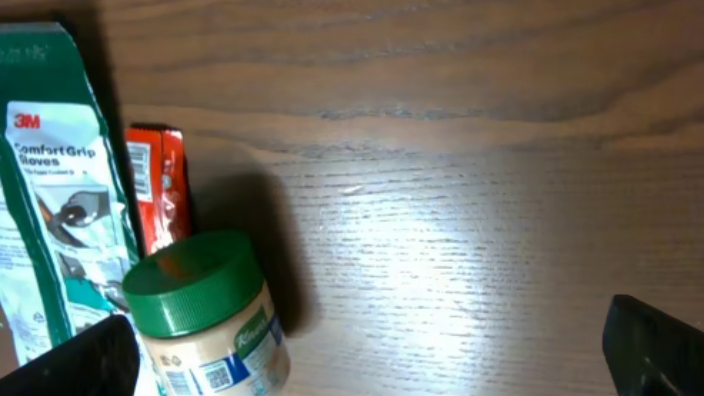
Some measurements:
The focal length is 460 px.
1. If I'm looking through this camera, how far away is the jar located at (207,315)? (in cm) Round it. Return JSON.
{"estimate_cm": 22}
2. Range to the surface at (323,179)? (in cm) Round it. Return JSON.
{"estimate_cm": 24}
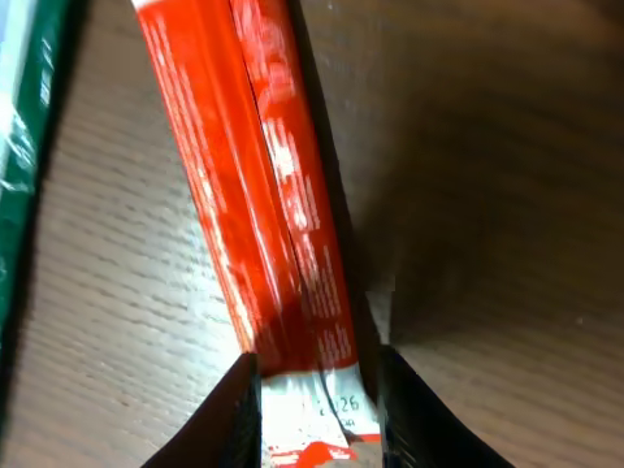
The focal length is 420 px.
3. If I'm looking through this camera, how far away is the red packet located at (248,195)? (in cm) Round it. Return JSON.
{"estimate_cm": 8}
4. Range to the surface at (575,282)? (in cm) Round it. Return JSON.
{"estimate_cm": 9}
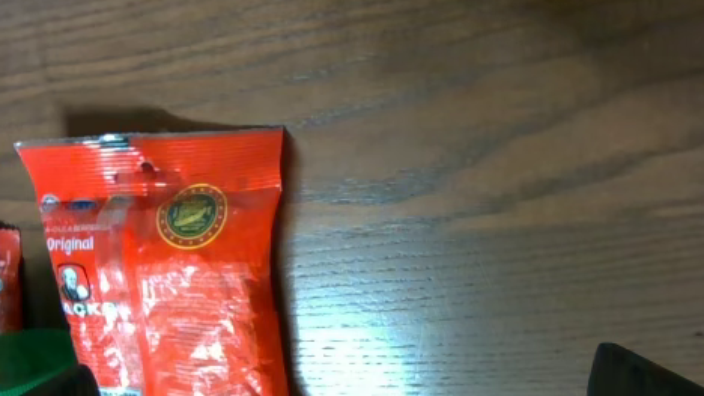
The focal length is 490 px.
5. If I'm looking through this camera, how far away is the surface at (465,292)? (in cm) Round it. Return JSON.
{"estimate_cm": 20}
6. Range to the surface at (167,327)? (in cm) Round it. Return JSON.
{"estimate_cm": 19}
